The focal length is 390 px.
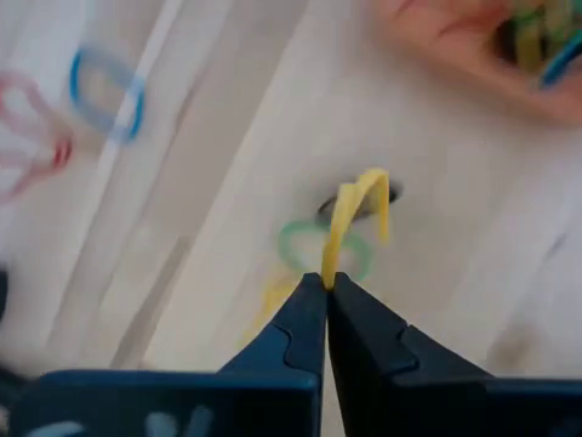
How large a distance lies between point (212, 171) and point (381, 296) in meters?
0.155

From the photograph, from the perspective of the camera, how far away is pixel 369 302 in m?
0.085

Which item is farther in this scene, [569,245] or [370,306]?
[569,245]

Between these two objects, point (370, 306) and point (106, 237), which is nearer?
point (370, 306)

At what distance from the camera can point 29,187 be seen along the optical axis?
0.290 m

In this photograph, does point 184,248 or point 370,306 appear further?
point 184,248

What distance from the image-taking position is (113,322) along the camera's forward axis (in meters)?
0.293

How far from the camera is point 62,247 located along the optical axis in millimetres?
291

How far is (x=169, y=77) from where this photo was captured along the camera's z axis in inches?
11.19

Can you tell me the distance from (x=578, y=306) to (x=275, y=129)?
25.3cm

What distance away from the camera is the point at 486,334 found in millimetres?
290

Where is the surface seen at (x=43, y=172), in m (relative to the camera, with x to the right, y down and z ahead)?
(-0.190, -0.035, 0.291)

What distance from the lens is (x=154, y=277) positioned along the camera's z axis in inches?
11.35

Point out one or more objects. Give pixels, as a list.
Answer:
- yellow rubber band (346, 225)

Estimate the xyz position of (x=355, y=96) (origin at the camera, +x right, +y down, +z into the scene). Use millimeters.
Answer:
(46, -87, 282)

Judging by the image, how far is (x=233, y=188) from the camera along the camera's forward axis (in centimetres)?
29.0

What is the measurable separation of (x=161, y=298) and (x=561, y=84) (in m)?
0.320

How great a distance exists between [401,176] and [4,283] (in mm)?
313
